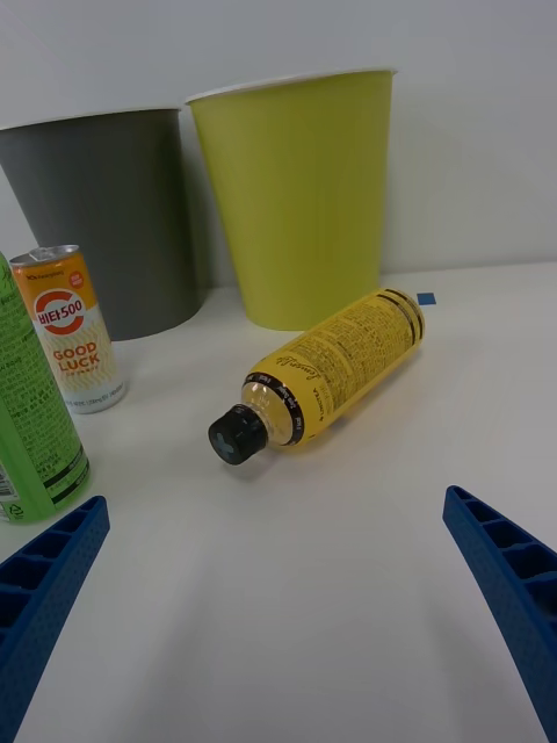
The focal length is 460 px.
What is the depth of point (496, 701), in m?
0.168
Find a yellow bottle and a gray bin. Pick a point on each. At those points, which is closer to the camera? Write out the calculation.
Yellow bottle: at (342, 362), depth ~ 30.5 cm
Gray bin: at (116, 232), depth ~ 46.9 cm
Depths: 30.5 < 46.9
Closer to the camera: yellow bottle
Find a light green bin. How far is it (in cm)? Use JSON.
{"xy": [302, 197], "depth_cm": 41.3}
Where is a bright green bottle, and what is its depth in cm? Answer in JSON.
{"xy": [30, 418], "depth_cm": 25.7}
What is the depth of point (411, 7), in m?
0.467
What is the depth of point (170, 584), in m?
0.231
